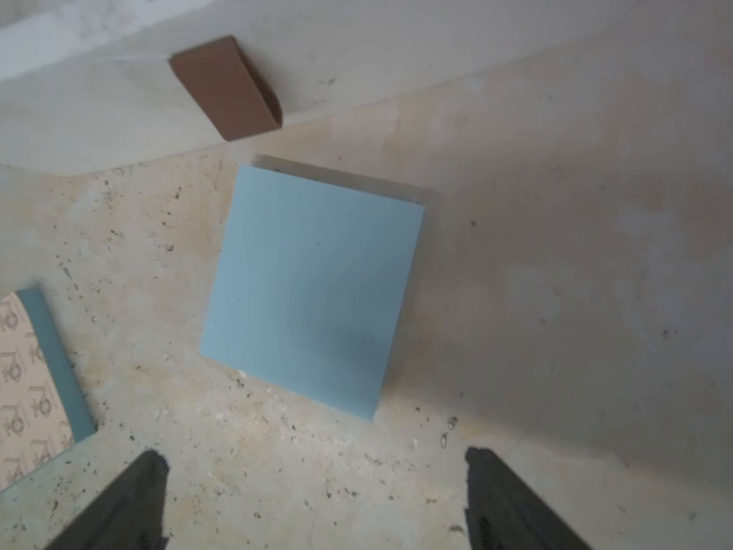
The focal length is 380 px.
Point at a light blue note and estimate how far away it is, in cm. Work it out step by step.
Pixel: (320, 244)
Endpoints: (285, 388), (332, 185)
Span in the image = √((332 - 285)² + (388 - 185)²) = 208 px
Actual span ≈ 7.4 cm
Depth = focal length · actual span / span in the image = 380 · 7.4 / 208 = 13.5 cm
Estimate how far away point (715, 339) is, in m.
0.12
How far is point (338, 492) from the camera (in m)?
0.15
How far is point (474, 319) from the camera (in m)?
0.14
